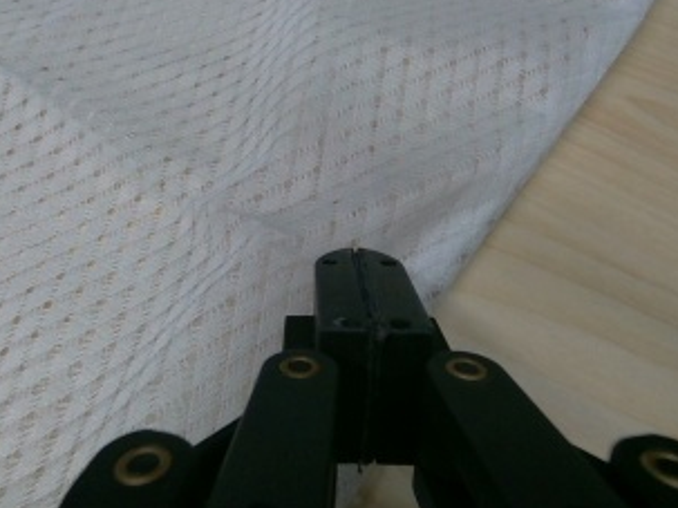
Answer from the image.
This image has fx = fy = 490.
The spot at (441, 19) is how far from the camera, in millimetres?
approx. 167 mm

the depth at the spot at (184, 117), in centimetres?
approx. 15.4 cm

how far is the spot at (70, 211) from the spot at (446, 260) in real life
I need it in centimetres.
approx. 10.7 cm

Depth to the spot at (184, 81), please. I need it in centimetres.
approx. 16.0 cm

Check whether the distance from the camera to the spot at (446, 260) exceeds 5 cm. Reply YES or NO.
YES

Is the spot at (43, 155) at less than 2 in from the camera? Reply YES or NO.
NO

